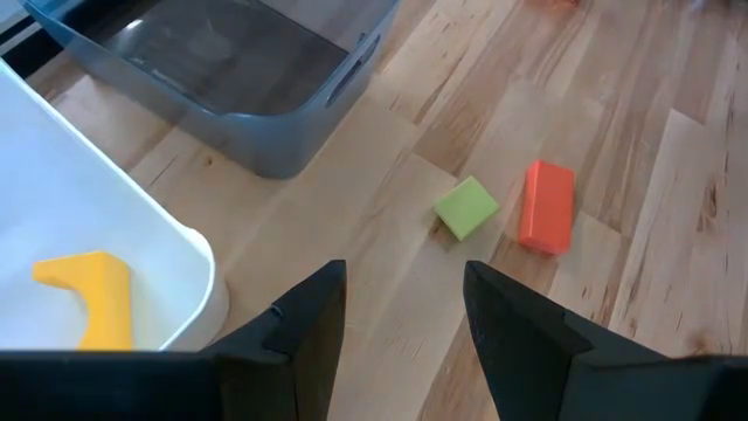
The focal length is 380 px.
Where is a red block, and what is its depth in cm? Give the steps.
Location: (549, 187)
Edge pixels: (524, 204), (571, 210)
Apparent size = √((571 − 524)² + (210 − 204)²) = 47 px
Actual size ≈ 3.2 cm
Depth = focal length × actual size ÷ apparent size = 380 × 3.2 ÷ 47 = 25.9 cm
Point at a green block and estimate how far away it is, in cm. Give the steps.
Location: (469, 205)
Edge pixels: (446, 224), (486, 190)
Apparent size = √((486 − 446)² + (224 − 190)²) = 52 px
Actual size ≈ 3.6 cm
Depth = focal length × actual size ÷ apparent size = 380 × 3.6 ÷ 52 = 26.3 cm
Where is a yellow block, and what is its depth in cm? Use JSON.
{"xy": [91, 274], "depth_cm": 18.7}
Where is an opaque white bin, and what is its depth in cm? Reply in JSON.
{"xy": [76, 209], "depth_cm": 21.9}
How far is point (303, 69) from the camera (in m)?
0.28
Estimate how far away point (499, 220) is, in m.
0.26
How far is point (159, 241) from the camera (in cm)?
22.0
